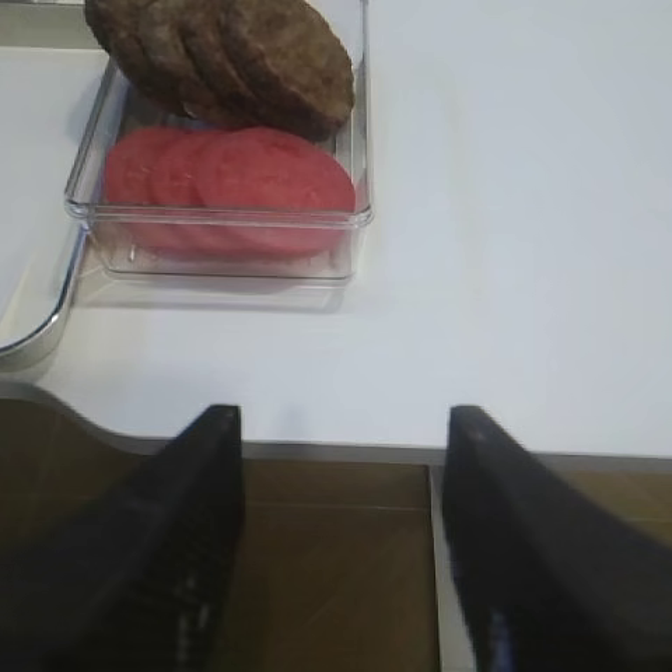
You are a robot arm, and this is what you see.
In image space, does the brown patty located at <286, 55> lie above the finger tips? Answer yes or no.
yes
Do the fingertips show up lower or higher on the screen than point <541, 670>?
higher
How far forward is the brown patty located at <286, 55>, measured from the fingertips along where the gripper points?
27.5 cm
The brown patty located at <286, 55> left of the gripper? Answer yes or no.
yes
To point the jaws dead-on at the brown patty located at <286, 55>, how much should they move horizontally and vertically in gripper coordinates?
3.0 cm left and 6.2 cm up
